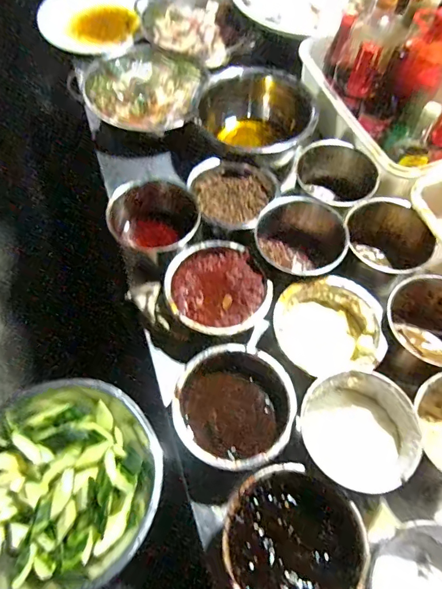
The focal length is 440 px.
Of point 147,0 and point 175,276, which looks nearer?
point 175,276

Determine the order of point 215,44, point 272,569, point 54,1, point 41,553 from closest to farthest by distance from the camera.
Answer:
point 41,553, point 272,569, point 215,44, point 54,1

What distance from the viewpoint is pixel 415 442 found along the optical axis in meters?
0.563

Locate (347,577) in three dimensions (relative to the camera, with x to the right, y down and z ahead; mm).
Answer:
(156, 349, 536)

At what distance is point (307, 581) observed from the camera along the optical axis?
53.6 cm

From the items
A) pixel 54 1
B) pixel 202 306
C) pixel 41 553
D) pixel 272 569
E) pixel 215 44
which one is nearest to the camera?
pixel 41 553

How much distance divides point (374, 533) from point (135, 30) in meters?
1.222

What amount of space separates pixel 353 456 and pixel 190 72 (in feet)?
2.879

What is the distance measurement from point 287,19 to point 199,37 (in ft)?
0.720

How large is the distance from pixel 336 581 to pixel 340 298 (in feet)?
1.320

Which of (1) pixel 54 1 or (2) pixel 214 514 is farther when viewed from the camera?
(1) pixel 54 1

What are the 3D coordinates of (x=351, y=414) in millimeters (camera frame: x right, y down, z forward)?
(189, 174, 631)

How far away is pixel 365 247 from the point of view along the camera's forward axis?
32.90 inches

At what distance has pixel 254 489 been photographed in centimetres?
57.6

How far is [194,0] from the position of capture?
1111mm

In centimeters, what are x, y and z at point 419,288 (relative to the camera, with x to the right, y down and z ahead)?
(34.0, -1.0, 74.7)

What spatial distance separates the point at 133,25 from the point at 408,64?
73.5 cm

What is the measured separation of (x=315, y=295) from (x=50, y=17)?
3.446ft

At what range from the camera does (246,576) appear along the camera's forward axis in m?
0.537

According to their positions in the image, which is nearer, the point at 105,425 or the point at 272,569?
the point at 105,425

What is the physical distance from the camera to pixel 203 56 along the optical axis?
1069 mm

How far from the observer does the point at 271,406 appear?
25.43 inches

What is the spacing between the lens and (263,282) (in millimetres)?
718
